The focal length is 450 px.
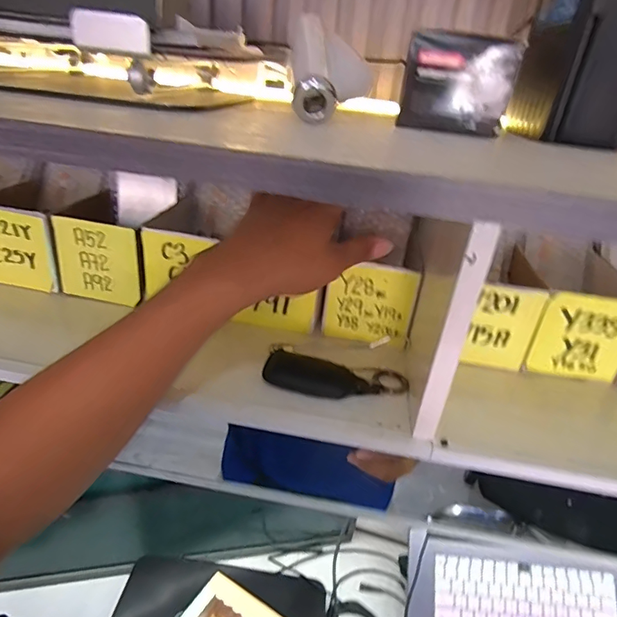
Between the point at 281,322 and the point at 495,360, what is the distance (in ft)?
0.745

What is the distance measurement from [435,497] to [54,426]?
1853 millimetres

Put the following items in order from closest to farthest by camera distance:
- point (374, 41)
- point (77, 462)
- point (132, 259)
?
point (77, 462) < point (132, 259) < point (374, 41)

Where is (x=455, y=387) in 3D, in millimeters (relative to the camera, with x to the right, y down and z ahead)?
(157, 85, 483)

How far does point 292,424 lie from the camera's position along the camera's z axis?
15.76 inches

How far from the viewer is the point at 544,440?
0.494m

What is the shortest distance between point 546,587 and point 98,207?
2.724 ft

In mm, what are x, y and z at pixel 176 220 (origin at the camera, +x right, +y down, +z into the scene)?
(-157, -104, 536)

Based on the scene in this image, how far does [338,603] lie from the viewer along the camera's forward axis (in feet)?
2.443

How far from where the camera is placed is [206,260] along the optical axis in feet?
1.034

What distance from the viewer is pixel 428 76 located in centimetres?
34.9

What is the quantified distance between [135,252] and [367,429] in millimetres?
299

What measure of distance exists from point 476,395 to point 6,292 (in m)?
0.536

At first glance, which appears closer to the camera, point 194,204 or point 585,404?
point 585,404

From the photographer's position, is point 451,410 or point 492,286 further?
point 451,410

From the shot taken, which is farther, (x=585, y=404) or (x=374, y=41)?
(x=374, y=41)

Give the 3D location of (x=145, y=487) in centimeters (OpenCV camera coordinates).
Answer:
(-24.4, 26.9, 68.1)

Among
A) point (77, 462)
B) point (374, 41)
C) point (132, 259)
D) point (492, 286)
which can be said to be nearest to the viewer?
point (77, 462)

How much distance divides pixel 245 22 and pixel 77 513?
80.3 cm

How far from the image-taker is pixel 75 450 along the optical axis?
0.979 ft

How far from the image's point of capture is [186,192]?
1.896 ft

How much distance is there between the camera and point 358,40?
548mm

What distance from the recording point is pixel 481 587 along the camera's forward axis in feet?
2.225
